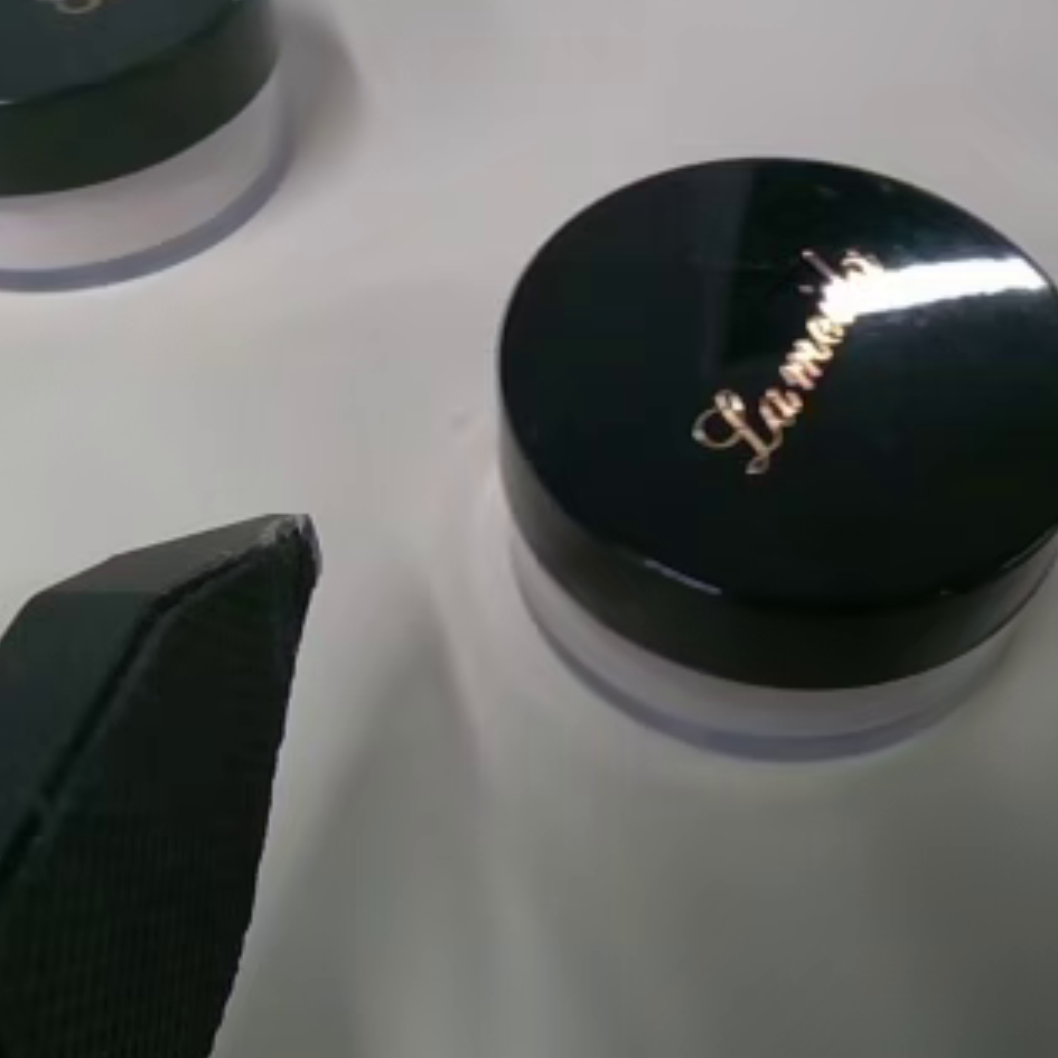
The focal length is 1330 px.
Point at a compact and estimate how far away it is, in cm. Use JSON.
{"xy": [804, 394], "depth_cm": 10.6}
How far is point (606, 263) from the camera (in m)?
0.113
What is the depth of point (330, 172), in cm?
16.7
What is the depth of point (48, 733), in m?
0.064
